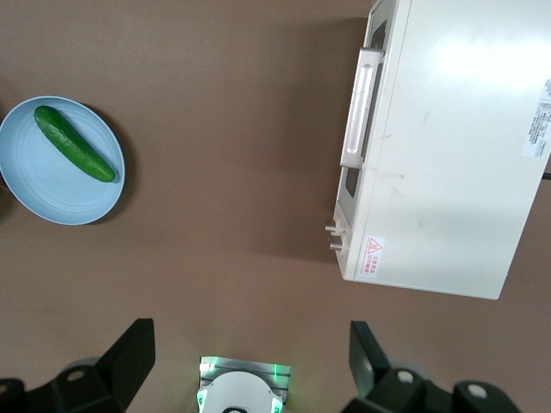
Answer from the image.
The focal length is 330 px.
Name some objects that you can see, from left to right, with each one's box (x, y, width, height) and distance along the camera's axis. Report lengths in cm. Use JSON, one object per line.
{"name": "light blue plate", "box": [0, 96, 125, 129], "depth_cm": 60.9}
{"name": "green cucumber", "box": [34, 106, 81, 76], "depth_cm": 54.7}

